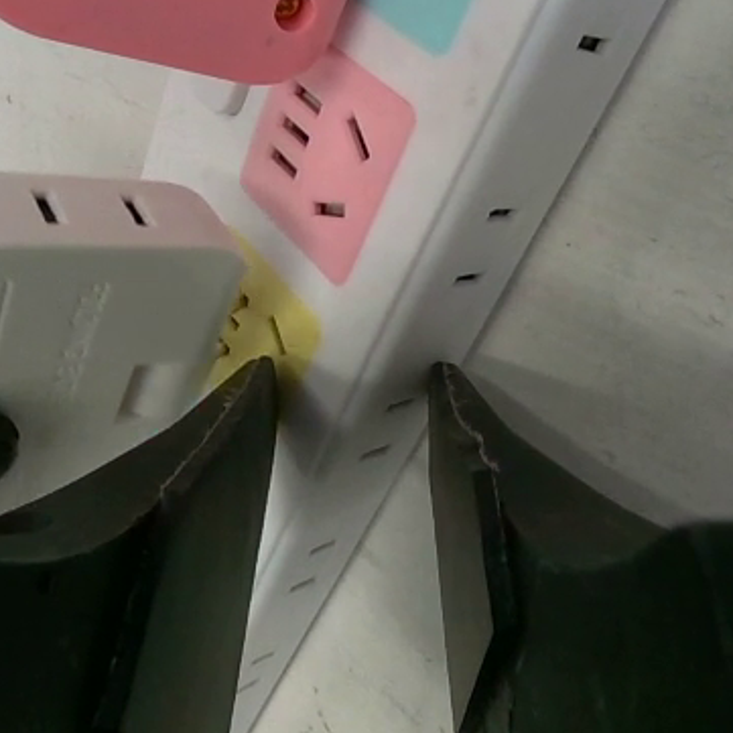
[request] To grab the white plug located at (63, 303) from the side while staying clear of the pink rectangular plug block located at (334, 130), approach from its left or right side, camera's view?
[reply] left
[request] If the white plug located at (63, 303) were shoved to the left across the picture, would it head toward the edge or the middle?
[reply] the edge
